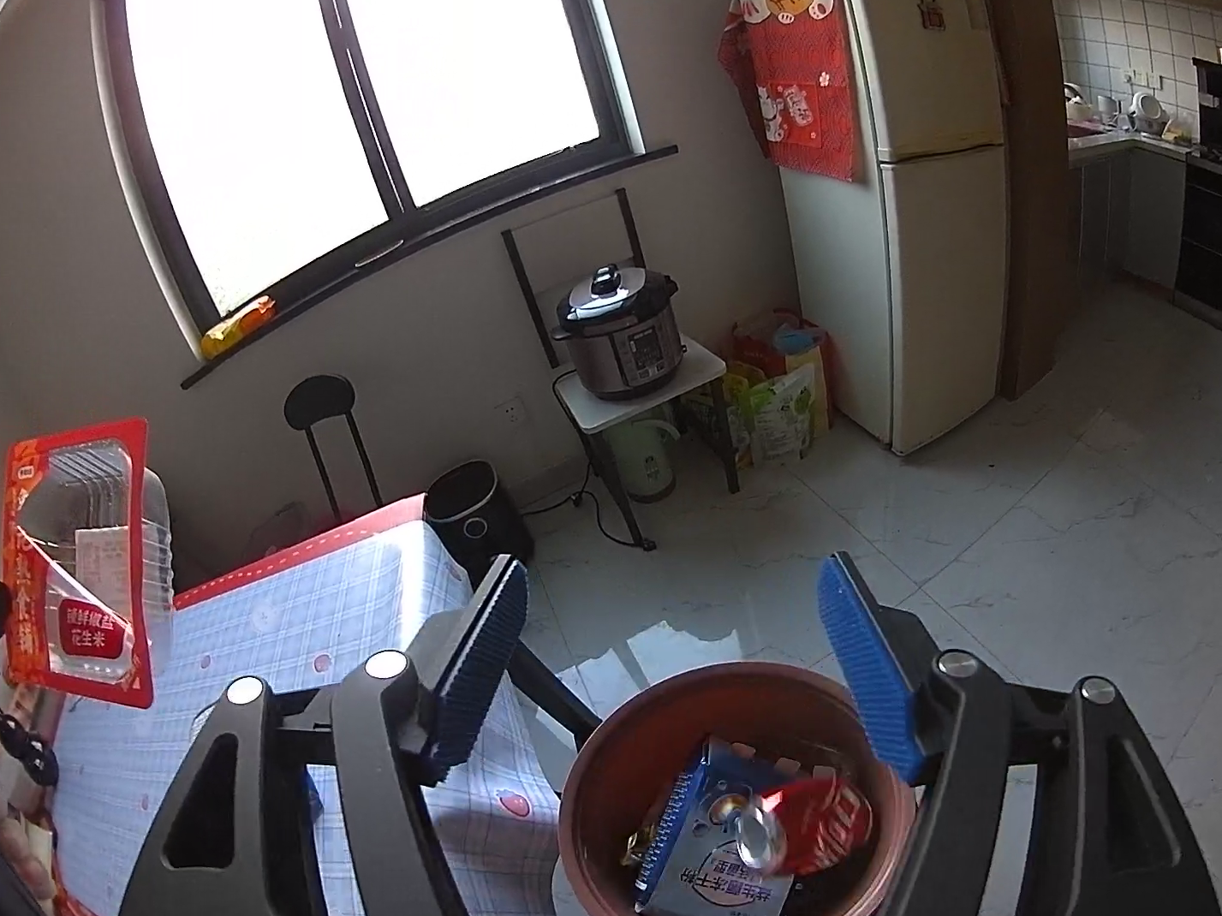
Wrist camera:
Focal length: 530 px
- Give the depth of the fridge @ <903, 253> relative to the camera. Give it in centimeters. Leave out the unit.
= 110.7
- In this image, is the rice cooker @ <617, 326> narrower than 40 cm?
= Yes.
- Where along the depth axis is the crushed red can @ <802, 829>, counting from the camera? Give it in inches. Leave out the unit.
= 11.6
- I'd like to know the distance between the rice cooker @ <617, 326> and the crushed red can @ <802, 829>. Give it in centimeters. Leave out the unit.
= 102.5
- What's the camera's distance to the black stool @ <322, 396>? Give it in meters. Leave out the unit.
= 1.102
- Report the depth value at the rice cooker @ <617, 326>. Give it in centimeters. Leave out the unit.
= 115.5
